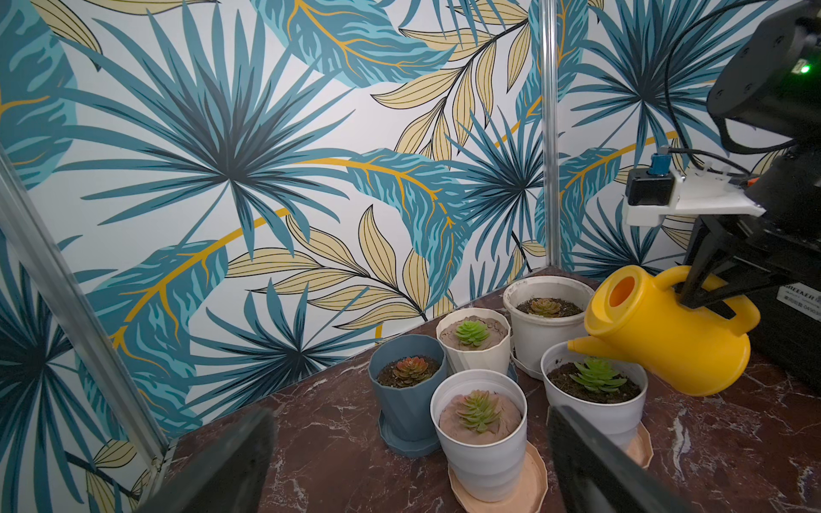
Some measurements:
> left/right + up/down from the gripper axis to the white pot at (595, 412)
Right 0.234 meters, down 0.243 meters.
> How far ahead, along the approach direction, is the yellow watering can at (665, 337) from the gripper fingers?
0.176 meters.
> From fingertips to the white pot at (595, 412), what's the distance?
0.382 meters.
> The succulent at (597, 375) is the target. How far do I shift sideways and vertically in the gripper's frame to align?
Right 0.264 meters, down 0.237 meters.
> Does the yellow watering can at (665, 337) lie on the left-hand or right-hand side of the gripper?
Right.
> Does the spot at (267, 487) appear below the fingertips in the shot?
Yes.
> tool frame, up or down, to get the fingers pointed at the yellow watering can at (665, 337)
Down.
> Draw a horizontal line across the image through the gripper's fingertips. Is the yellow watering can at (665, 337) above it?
Yes.
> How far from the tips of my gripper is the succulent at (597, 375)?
0.422 meters.
